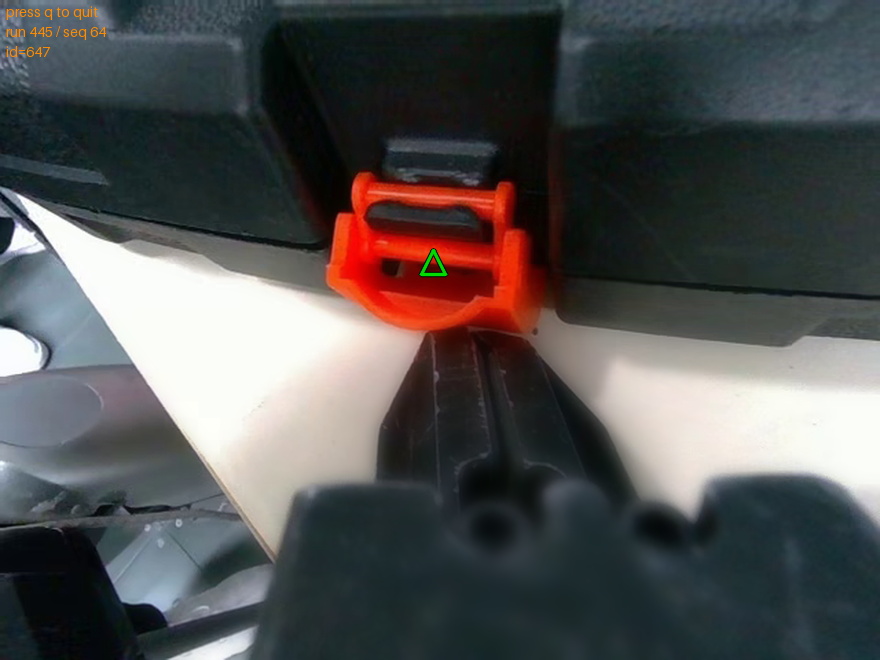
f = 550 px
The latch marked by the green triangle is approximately 26 mm in width.
